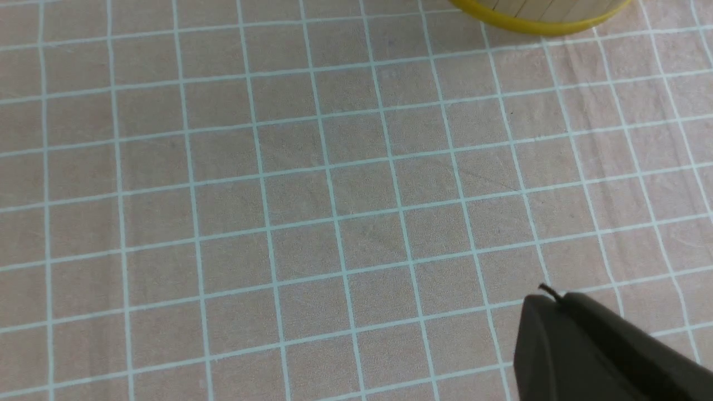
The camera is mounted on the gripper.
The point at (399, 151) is 0.0 cm above the table.
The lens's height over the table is 34.9 cm.
